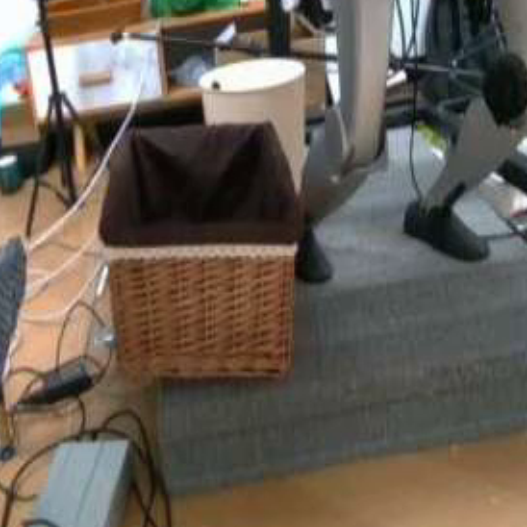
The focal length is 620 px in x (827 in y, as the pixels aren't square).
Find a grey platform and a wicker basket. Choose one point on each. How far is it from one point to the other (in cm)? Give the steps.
Grey platform: pixel (427, 349), depth: about 105.0 cm
Wicker basket: pixel (200, 310), depth: about 99.2 cm
Difference across the image: about 38.6 cm
Depth difference = 105.0 - 99.2 = 5.8 cm
Distance = sqrt(difference across the image^2 + depth difference^2) = sqrt(38.6^2 + 5.8^2) = 39.0 cm
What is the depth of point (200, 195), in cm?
132.5
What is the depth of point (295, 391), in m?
1.01
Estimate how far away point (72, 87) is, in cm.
225.6
